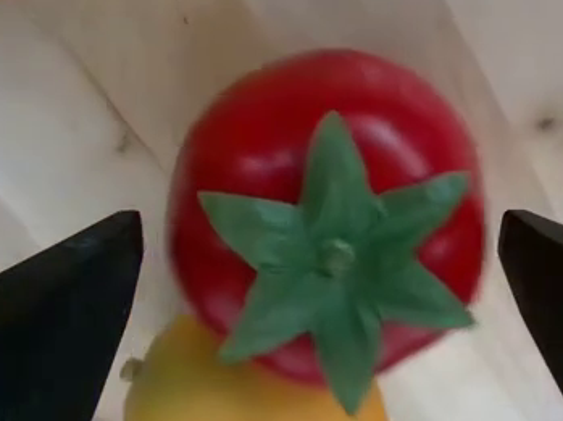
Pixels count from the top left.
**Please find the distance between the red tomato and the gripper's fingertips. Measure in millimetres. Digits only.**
28

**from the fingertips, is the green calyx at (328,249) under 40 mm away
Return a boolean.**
true

